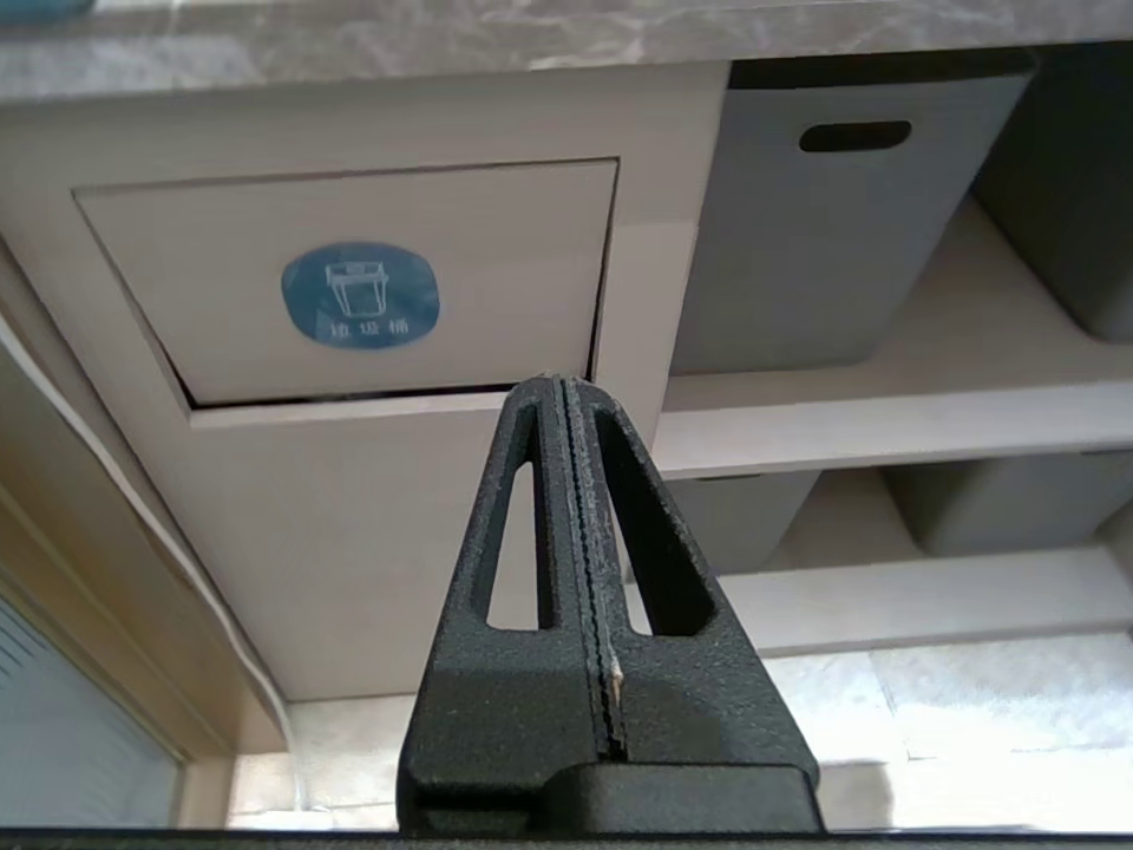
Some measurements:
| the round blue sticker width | 0.09 meters |
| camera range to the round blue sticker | 0.47 meters |
